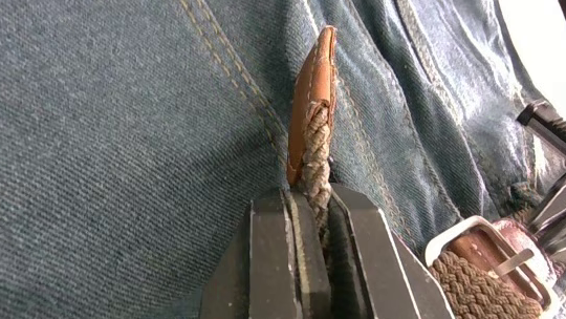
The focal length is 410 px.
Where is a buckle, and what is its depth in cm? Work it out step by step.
Pixel: (500, 249)
Edges: (449, 230), (559, 299)
Span in the image = √((559 − 449)² + (299 − 230)²) = 130 px
Actual span ≈ 4.2 cm
Distance from the camera = focal length × actual span ÷ span in the image = 410 × 4.2 ÷ 130 = 13.2 cm
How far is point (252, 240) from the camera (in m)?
0.067
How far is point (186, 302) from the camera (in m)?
0.091
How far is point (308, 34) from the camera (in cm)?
13.8
